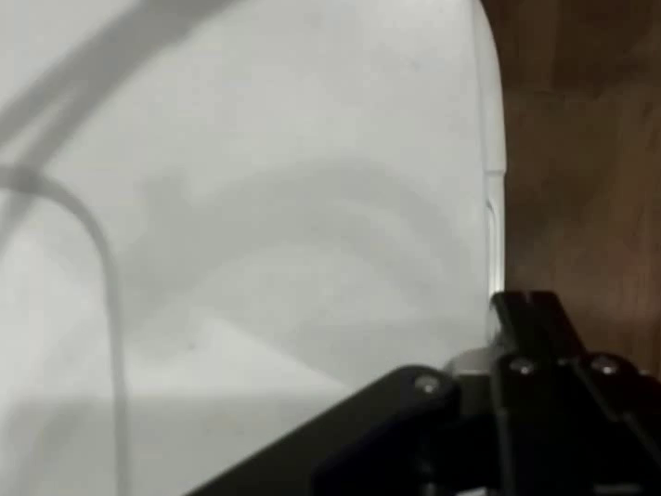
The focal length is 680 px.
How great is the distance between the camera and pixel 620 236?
0.980m

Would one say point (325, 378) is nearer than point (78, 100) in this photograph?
No

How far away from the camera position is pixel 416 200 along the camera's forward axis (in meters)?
0.255

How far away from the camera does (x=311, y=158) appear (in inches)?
9.42

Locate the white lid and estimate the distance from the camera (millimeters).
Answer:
(326, 245), 244 millimeters

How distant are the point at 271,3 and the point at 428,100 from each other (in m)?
0.065

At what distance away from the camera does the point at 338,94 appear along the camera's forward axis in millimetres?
240

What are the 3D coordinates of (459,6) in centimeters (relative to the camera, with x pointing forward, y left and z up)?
(25.6, -4.9, 9.1)

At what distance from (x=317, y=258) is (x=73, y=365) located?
86 mm

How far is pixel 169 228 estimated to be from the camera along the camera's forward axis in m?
0.229

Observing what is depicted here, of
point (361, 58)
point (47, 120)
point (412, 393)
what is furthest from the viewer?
point (361, 58)

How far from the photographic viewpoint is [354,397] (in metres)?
0.116

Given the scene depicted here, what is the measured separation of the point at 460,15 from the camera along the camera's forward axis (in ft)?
0.841

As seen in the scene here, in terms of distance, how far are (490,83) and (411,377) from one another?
17.7 centimetres

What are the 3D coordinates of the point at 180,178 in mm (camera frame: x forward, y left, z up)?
(228, 48, 22)

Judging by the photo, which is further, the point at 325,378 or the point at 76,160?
the point at 325,378

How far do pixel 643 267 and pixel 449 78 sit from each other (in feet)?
2.837

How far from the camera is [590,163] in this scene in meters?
0.953
